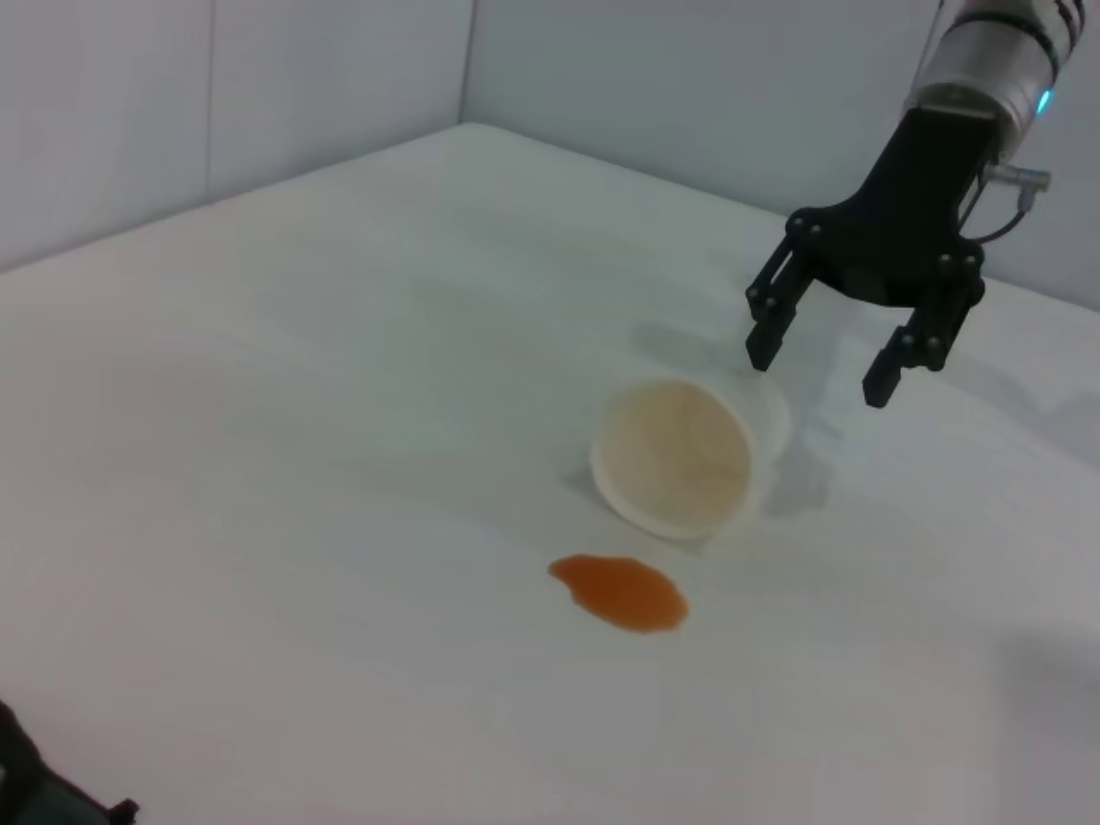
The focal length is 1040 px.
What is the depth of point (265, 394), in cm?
47.6
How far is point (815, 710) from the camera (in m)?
0.368
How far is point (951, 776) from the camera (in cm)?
35.5
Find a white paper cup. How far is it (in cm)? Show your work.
Location: (684, 451)
Edges: (687, 381), (696, 537)
Apparent size = sqrt((696 - 687)^2 + (537 - 381)^2) = 156 px
Real size ≈ 6.8 cm
Depth = focal length * real size / apparent size = 1040 * 6.8 / 156 = 45.3 cm
